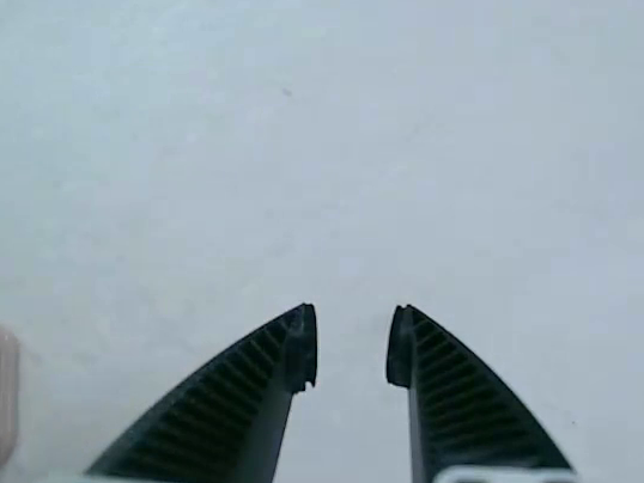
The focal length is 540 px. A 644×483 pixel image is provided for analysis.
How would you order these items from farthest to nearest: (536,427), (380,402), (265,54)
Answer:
(265,54)
(380,402)
(536,427)

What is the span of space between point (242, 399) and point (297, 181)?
0.206 meters

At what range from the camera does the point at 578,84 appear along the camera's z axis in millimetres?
302

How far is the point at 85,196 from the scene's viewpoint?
1.010ft

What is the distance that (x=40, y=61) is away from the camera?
1.139ft

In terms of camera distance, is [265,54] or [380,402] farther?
[265,54]

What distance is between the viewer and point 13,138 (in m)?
0.328

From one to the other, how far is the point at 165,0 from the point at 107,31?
1.64 inches

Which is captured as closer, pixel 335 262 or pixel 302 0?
pixel 335 262

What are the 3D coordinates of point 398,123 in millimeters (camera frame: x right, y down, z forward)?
(43, -66, 304)

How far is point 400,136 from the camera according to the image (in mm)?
301

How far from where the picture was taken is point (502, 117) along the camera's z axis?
299 millimetres

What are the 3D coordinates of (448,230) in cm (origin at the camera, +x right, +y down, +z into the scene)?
(6.6, -0.6, 27.8)

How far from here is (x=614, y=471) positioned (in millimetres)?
229

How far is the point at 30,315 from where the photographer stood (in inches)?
11.22

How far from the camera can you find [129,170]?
0.311 meters

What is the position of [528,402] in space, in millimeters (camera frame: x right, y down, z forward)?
(95, 74, 243)

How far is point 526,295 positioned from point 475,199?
5.7 centimetres

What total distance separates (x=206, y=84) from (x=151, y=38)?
52 millimetres

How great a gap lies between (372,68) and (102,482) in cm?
28.4

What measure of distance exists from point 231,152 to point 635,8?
0.829ft

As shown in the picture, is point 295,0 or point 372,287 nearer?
point 372,287

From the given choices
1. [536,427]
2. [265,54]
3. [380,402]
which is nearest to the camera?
[536,427]
